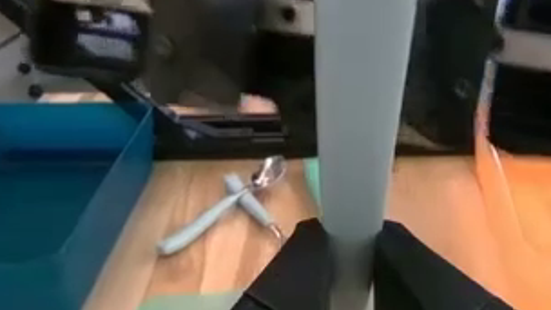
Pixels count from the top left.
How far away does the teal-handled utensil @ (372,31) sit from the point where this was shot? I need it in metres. 0.08m
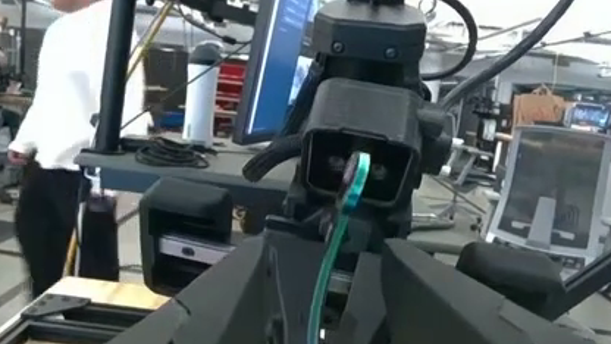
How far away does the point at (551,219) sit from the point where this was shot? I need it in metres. 2.52m
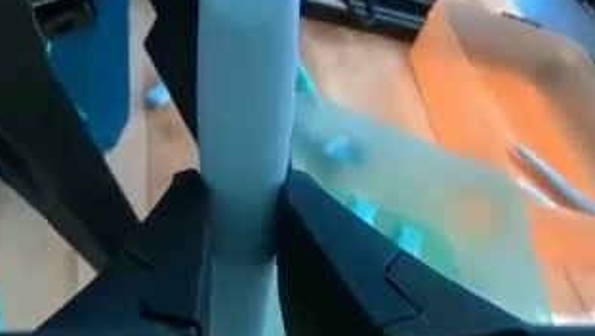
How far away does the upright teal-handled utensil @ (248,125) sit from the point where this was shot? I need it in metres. 0.09m
